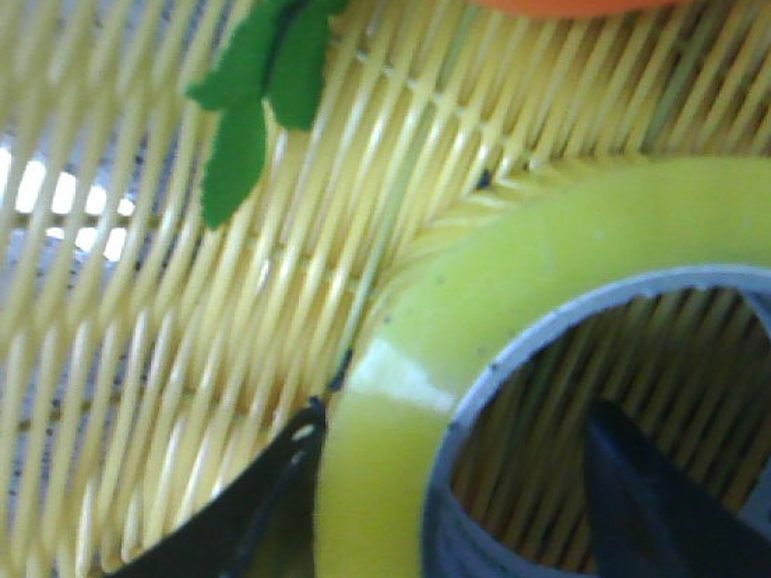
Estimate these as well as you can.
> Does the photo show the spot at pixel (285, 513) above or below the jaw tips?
Below
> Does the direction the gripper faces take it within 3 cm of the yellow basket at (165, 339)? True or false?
False
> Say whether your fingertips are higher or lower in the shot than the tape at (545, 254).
Lower
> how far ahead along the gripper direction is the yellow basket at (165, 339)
2.8 cm
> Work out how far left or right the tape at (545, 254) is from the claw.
Right 1.1 cm
